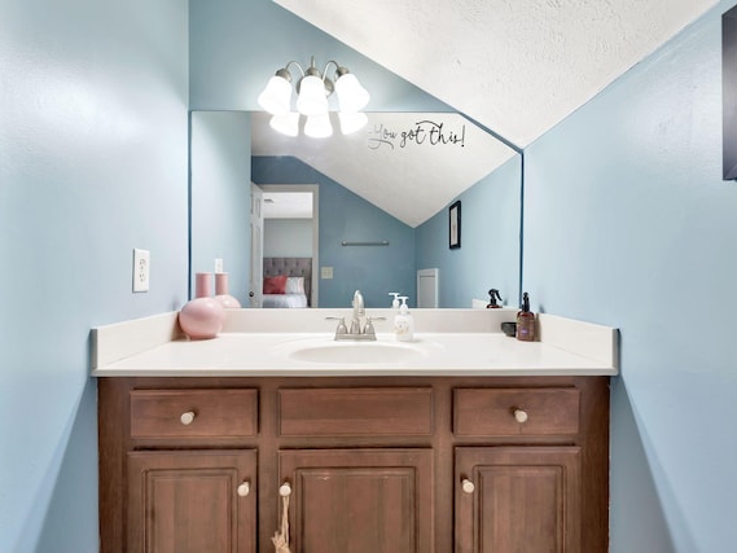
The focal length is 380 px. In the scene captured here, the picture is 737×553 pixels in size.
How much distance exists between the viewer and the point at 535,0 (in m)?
0.90

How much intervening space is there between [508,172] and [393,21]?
2.23ft

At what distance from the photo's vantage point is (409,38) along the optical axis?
4.04ft

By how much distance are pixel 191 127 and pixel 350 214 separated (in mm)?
685

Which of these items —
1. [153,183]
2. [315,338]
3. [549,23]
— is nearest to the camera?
[549,23]

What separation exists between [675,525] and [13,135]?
1.49 m

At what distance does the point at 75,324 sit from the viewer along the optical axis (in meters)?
0.83

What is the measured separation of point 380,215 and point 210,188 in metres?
0.67

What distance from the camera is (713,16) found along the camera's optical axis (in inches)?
28.5

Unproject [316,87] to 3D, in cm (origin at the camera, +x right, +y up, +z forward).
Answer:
(-19, 69, 140)

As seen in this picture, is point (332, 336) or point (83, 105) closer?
point (83, 105)

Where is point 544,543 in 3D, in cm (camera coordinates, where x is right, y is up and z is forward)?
(44, -67, 97)

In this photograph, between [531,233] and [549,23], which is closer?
[549,23]

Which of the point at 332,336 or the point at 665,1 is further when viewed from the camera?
the point at 332,336

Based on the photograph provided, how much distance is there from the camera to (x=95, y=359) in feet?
2.93

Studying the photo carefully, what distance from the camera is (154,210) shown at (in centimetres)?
118

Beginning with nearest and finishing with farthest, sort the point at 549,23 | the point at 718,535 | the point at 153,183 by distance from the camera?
1. the point at 718,535
2. the point at 549,23
3. the point at 153,183

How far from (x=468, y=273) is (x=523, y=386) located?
0.62 m

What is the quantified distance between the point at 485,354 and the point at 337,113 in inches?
41.0

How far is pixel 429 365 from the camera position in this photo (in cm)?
96

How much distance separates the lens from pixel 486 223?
1.53 metres

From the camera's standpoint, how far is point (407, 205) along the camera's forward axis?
59.6 inches

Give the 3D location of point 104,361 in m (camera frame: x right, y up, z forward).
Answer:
(-0.65, -0.21, 0.92)
